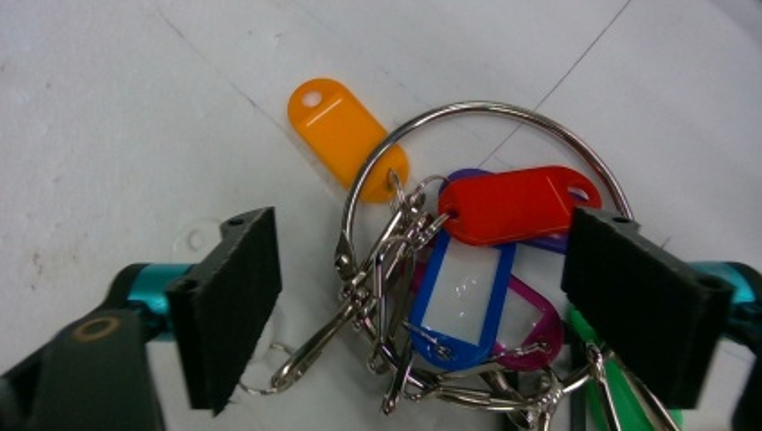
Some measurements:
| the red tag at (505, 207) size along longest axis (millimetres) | 46 |
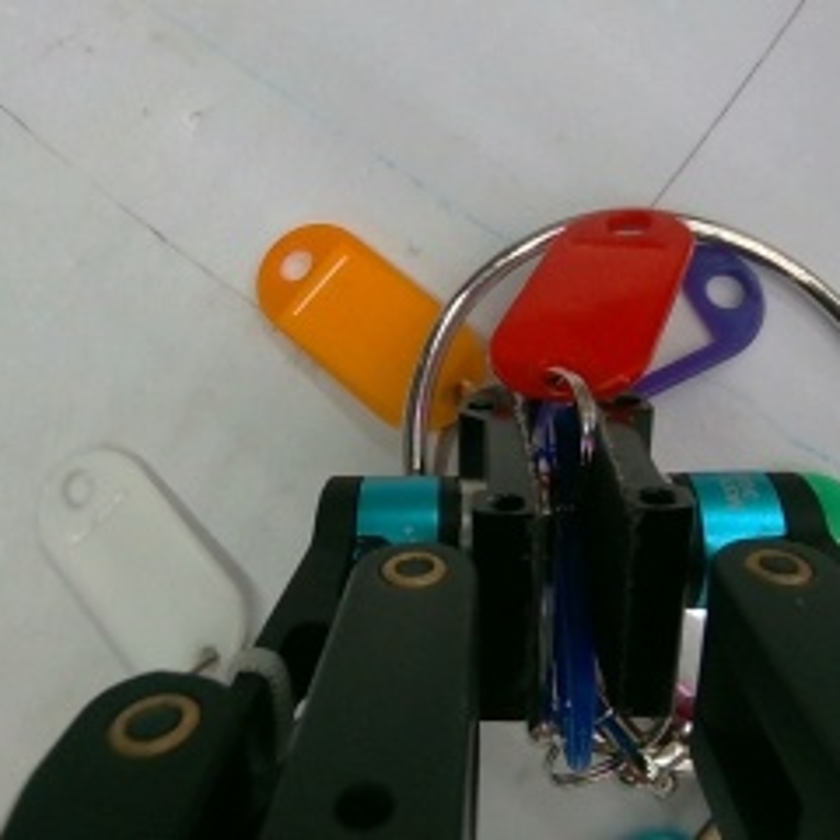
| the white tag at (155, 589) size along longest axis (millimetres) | 42 |
